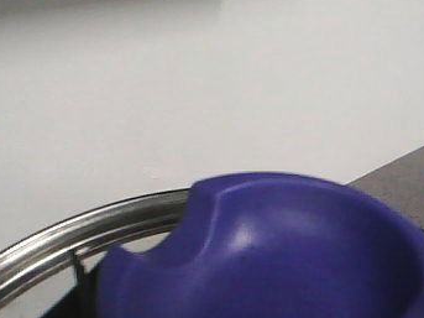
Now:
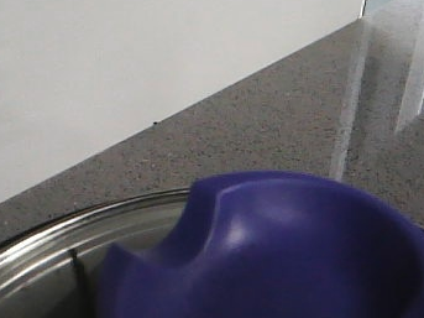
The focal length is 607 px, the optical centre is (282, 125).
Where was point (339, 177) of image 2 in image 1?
hidden
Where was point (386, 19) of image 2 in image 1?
out of view
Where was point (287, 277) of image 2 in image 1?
moved
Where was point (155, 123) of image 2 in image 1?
hidden
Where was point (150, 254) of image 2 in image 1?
on the gripper
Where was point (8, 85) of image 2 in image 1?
hidden
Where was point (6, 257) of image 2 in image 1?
moved
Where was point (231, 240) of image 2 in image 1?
moved
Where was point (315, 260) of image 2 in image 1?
moved
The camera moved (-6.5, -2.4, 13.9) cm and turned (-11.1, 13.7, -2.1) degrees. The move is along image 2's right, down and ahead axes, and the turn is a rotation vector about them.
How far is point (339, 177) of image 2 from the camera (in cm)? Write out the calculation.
Match in image 1: hidden, so can't triangulate
Estimated depth ≈ 46.4 cm
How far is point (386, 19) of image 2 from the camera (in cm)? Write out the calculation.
Match in image 1: out of view, so can't triangulate
Estimated depth ≈ 74.7 cm
